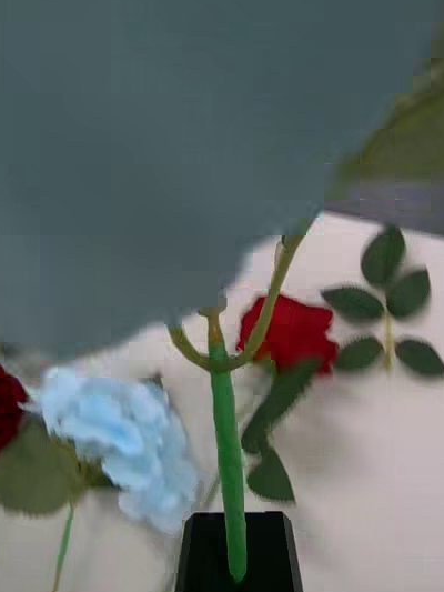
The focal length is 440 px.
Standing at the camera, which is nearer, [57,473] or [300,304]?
[300,304]

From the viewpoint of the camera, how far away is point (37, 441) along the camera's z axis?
40.1cm

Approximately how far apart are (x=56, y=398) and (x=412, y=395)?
0.279m

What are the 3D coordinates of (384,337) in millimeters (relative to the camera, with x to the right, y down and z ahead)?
(137, 35, 365)

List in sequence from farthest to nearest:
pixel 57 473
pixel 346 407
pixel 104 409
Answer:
pixel 57 473, pixel 346 407, pixel 104 409

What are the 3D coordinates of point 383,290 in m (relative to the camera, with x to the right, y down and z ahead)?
(0.142, -0.005, 0.382)

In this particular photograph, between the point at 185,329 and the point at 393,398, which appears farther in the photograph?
the point at 185,329

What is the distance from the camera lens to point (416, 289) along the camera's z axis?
370 mm

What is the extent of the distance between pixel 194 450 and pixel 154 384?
0.222 feet

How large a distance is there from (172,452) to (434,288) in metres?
0.259

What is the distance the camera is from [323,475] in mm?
329

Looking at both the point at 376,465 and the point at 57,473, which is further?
the point at 57,473

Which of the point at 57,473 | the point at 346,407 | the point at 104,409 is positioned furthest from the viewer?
the point at 57,473

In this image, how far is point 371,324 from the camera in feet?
1.226

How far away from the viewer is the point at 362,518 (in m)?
0.308

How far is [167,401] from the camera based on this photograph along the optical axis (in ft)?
1.258

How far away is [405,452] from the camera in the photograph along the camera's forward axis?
320 mm

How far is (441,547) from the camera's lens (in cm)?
28.6

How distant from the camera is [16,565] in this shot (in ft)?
1.202

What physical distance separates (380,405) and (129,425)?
0.194 meters

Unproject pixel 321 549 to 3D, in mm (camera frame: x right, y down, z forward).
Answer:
(72, 183, 307)

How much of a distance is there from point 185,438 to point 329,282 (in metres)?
0.191

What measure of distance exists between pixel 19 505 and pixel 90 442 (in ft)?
0.435
